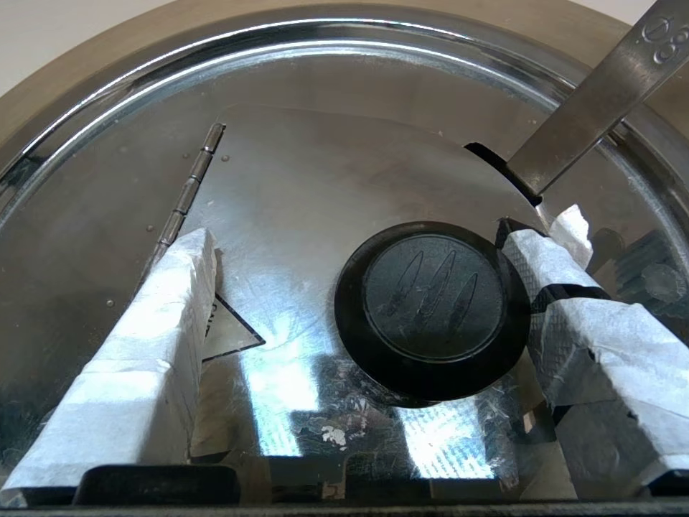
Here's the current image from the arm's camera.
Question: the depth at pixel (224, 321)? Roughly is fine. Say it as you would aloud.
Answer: Ten centimetres.

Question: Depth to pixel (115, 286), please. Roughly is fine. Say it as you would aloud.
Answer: Eleven centimetres.

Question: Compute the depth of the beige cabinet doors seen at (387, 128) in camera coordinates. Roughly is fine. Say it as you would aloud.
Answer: Beige cabinet doors not found.

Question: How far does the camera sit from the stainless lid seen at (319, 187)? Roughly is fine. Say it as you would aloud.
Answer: Twelve centimetres.

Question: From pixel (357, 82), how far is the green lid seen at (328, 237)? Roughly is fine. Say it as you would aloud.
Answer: Not visible.

